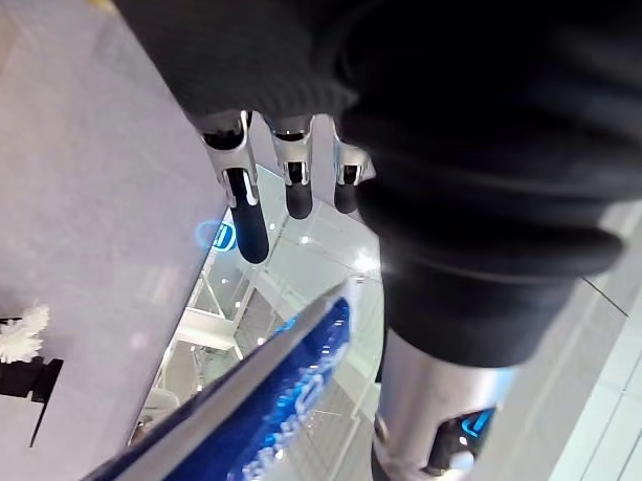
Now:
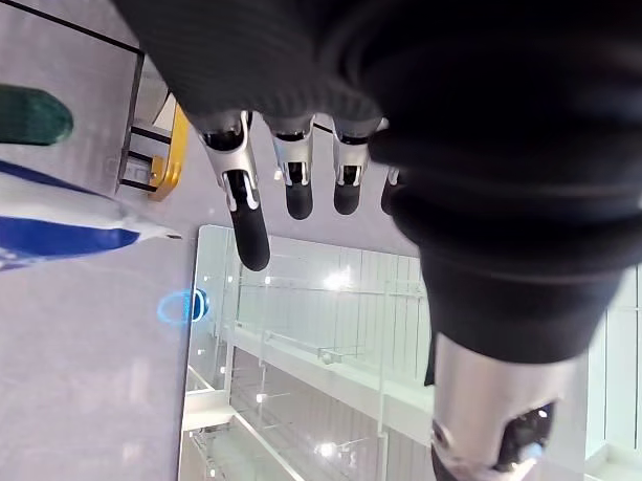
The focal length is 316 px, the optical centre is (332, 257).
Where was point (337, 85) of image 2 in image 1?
on the gripper
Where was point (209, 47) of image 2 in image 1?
on the gripper
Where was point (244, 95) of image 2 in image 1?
on the gripper
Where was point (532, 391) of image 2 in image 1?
moved
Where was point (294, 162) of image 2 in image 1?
on the gripper
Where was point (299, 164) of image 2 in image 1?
on the gripper
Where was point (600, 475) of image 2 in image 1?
out of view
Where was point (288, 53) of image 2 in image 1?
on the gripper
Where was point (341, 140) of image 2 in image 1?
on the gripper
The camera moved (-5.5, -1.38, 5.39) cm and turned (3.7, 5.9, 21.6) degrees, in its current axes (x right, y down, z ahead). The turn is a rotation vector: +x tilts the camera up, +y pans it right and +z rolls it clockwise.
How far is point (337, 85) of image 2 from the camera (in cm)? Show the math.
In image 1: it moves with the camera, so can't triangulate
Depth ≈ 7.1 cm
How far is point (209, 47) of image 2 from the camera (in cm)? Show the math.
In image 1: it moves with the camera, so can't triangulate
Depth ≈ 6.4 cm
